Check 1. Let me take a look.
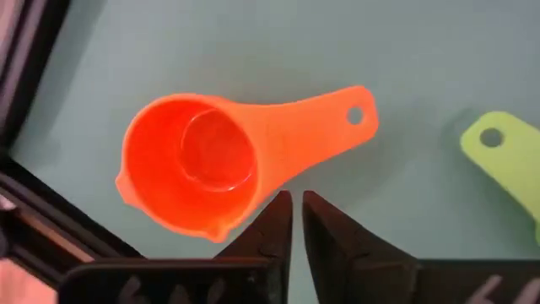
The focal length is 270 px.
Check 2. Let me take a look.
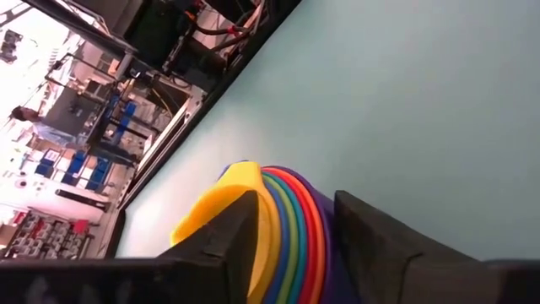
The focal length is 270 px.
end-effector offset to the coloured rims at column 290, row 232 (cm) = 0.4 to the left, 0.2 down, 1.7 back
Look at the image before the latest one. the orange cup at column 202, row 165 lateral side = left
